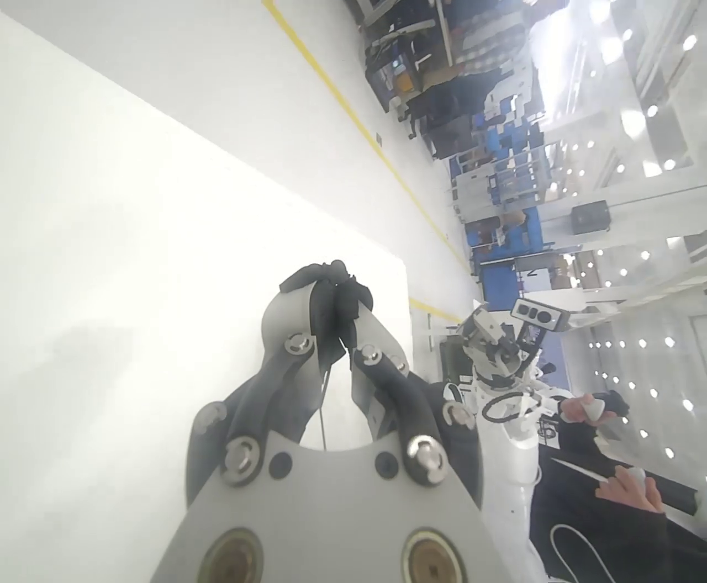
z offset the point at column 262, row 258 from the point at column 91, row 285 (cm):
17.3
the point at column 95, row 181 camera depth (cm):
25.3
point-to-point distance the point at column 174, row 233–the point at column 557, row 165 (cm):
809.3
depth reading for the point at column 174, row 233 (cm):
30.9
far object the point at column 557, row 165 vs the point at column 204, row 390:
point at column 557, row 165
